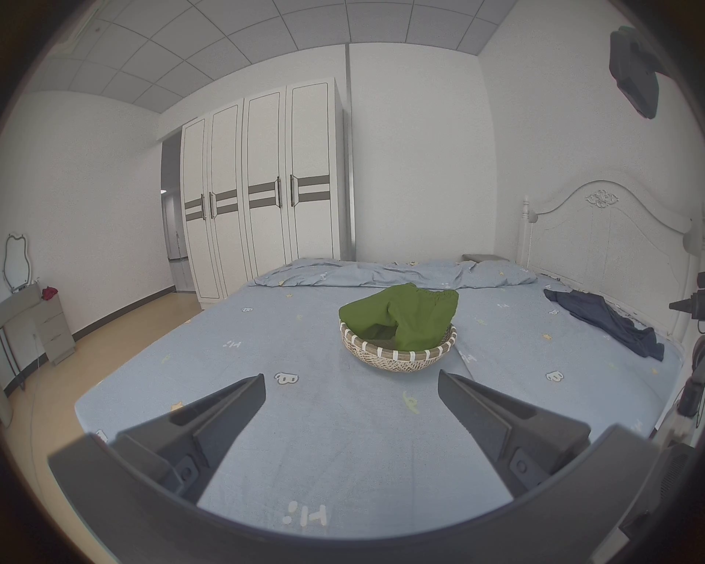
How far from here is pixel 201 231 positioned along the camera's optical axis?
148.6cm

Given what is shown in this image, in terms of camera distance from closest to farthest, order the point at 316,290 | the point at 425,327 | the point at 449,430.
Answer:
the point at 449,430
the point at 425,327
the point at 316,290

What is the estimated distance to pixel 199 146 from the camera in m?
1.231

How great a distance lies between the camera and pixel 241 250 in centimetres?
150.9

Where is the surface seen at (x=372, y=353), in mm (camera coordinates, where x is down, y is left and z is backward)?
(126, -36, -326)

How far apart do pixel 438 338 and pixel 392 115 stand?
2138 mm

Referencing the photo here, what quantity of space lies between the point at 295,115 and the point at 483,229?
6.766ft

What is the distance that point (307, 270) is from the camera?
1057 millimetres

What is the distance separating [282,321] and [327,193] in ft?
3.495

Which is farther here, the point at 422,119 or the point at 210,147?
the point at 422,119

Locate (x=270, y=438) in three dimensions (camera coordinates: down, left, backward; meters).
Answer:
(0.240, 0.125, -0.225)

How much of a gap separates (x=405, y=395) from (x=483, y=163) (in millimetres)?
2284

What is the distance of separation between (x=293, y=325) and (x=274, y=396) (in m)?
0.276

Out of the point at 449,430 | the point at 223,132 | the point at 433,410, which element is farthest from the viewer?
the point at 223,132

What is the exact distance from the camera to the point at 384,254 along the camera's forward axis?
6.321ft

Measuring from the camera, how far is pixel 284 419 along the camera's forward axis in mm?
261

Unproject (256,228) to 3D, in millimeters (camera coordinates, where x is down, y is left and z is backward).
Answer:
(-448, 788, -1435)

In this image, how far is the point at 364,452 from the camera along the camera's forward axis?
210 millimetres

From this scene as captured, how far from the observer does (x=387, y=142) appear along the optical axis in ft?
5.230

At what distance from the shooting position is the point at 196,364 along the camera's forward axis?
14.39 inches

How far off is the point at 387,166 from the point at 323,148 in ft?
2.409

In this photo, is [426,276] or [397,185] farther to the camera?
[397,185]

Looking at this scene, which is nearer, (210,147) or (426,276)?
(426,276)
